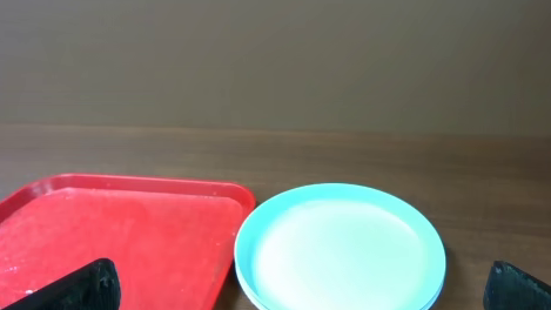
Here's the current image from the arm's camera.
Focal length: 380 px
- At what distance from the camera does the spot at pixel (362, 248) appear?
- Somewhere near 35.8 centimeters.
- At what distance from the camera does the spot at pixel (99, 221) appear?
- Somewhere near 43.6 centimeters.
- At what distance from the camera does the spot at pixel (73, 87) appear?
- Somewhere near 68.3 centimeters.
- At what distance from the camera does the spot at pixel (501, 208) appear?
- Somewhere near 41.1 centimeters.
